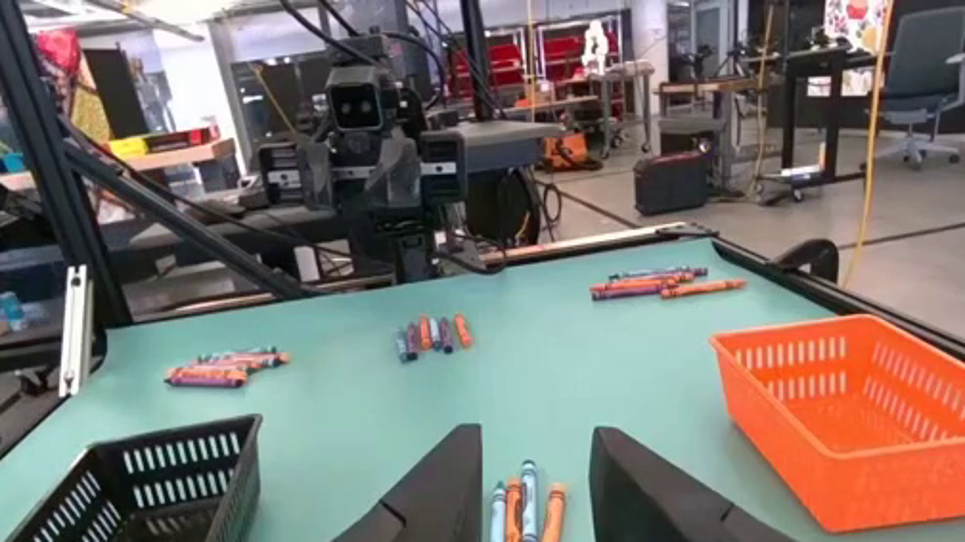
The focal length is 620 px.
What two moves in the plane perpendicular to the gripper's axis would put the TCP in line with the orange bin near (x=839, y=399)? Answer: The gripper should go 22.8 cm right and 11.9 cm down.
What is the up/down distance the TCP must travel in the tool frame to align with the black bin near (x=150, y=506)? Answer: 18.2 cm down in the tool frame.
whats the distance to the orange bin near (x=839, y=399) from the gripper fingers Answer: Something like 37.5 cm.
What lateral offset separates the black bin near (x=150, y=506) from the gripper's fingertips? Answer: Something like 22.4 cm left.
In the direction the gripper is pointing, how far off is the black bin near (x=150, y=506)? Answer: The black bin near (x=150, y=506): 24.4 cm.
